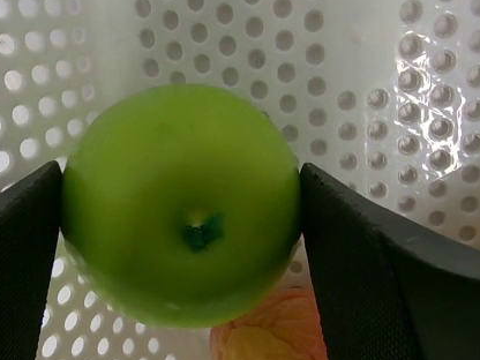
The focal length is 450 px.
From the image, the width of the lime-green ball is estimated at 3 inches.
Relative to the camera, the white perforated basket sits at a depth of 6 inches.
